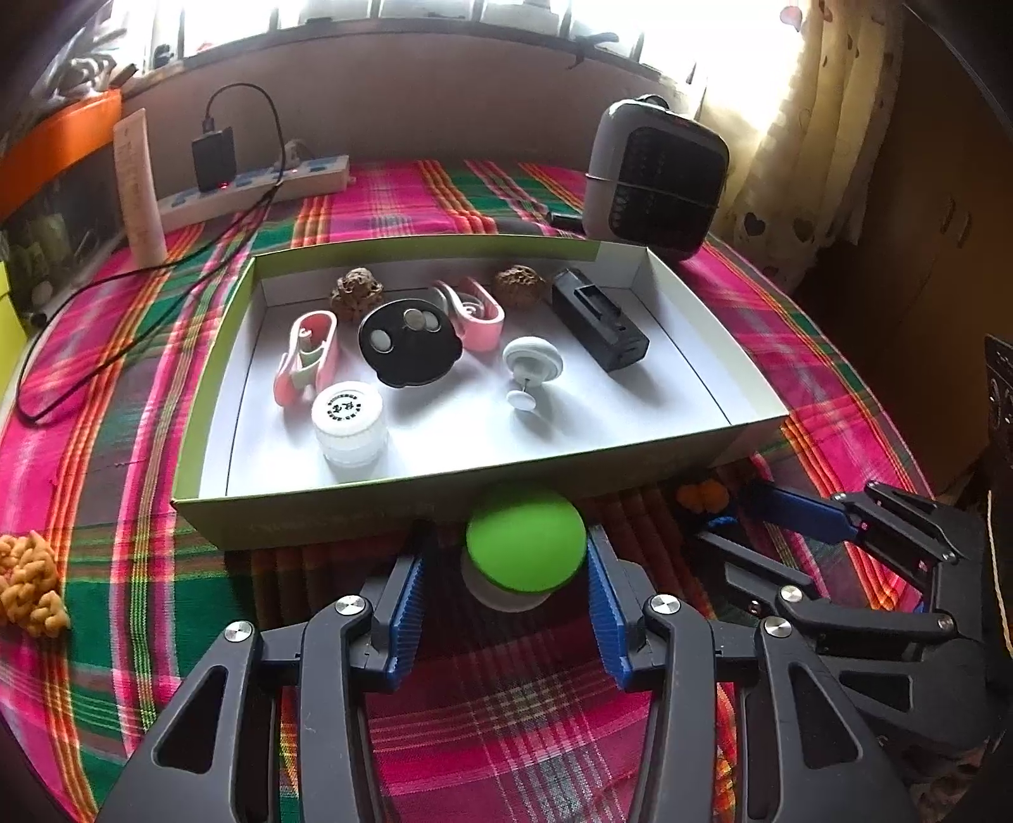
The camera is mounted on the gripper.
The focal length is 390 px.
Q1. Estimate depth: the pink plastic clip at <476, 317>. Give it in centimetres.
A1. 18.5

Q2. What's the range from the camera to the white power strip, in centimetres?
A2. 28.8

